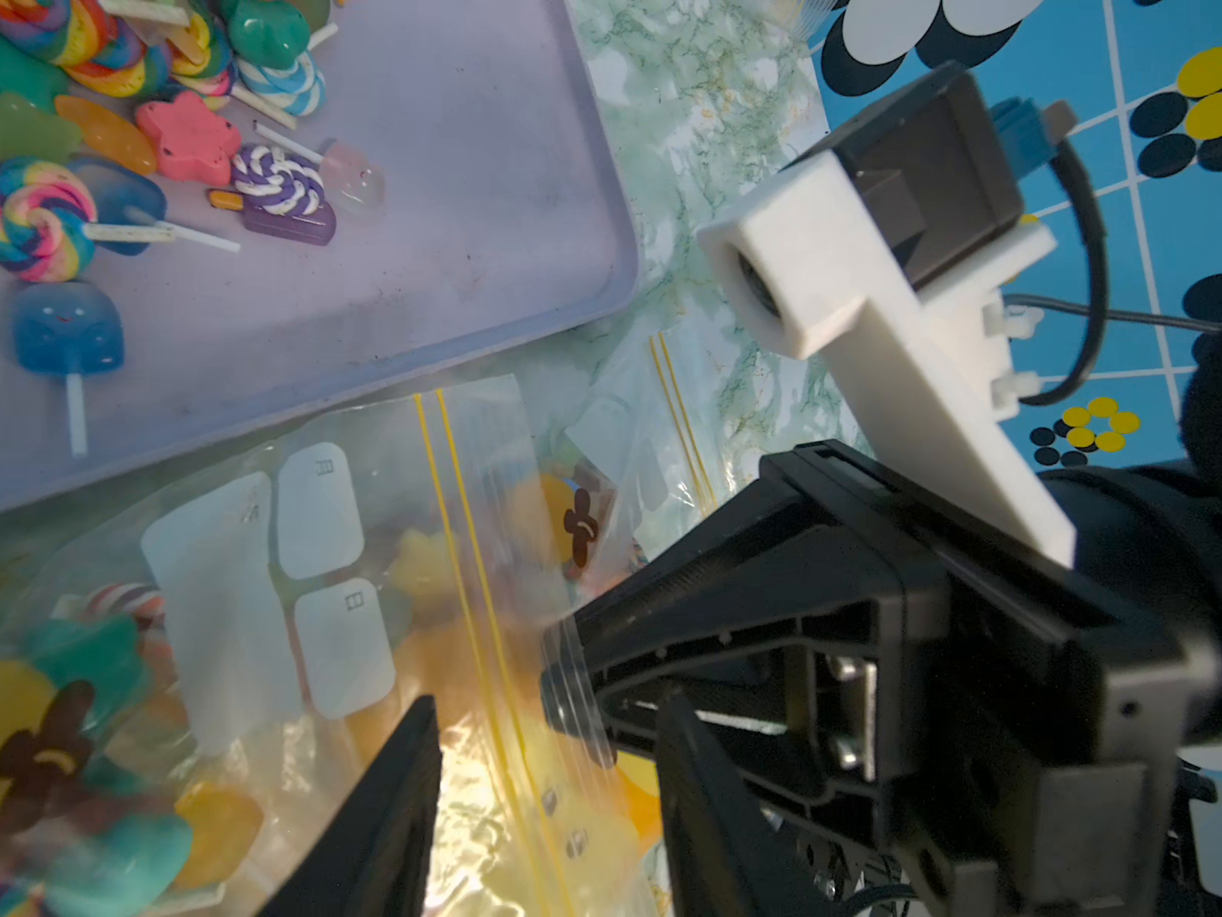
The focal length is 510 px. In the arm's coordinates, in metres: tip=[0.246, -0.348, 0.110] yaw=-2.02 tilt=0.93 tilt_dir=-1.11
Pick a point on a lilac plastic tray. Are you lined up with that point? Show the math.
Lilac plastic tray: at (497, 253)
Going straight down, the gripper lands at: (424, 677)
Gap right in the image: about 0.046 m
Gap up in the image: about 0.146 m
Image right, in the arm's axes = (cos(yaw), sin(yaw)) = (cos(-2.02), sin(-2.02)) = (-0.434, -0.901)
Image up, in the arm's axes = (-sin(yaw), cos(yaw)) = (0.901, -0.434)
Move = gap right * image right + gap up * image up = 0.046 * (-0.434, -0.901) + 0.146 * (0.901, -0.434) = (0.112, -0.105) m
Goal = tip + move = (0.246, -0.348) + (0.112, -0.105) = (0.358, -0.453) m
Length of the move = sqrt(0.112^2 + (-0.105)^2) = 0.154 m
Lined up (within 0.02 m)? 0.154 >= 0.02, so no
